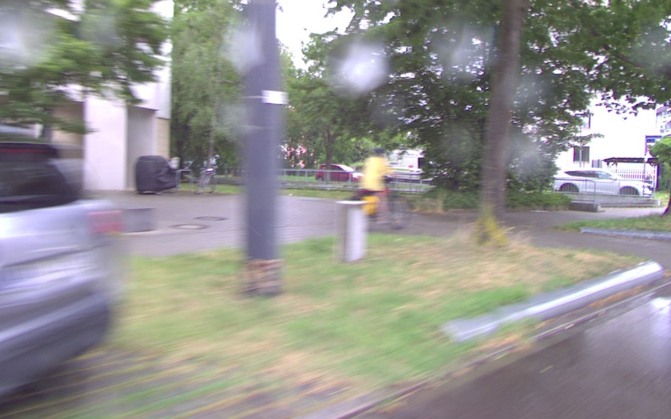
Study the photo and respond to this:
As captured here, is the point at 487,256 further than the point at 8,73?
No

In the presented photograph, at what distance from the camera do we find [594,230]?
14.0 m

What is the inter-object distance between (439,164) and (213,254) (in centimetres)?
1330

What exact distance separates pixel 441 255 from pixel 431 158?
10.1m

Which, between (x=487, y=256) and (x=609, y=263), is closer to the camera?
(x=487, y=256)

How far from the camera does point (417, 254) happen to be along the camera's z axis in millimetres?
7283

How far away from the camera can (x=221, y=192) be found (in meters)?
19.9

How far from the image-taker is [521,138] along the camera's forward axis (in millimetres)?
19528

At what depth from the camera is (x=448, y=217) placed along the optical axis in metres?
14.9

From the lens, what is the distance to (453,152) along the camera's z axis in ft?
55.2

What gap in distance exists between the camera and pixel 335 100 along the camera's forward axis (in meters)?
17.6

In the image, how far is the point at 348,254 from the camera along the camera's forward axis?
725 centimetres

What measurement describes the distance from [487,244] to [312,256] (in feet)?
8.26

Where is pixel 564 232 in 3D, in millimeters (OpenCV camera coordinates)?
(5204, 496, 12998)

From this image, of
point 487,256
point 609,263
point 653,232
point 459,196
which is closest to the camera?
point 487,256

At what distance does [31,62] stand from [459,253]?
7295 millimetres

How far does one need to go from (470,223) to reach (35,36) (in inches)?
307

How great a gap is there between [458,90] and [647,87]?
185 inches

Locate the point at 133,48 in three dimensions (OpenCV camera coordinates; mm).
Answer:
(-3688, -2828, 9437)

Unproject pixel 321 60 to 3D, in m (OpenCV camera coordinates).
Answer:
(-0.47, -4.52, 16.85)

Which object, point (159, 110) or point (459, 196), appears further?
point (159, 110)

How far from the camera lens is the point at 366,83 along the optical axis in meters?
16.4

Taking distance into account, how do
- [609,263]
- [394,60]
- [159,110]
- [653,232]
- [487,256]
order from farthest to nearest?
[159,110], [394,60], [653,232], [609,263], [487,256]
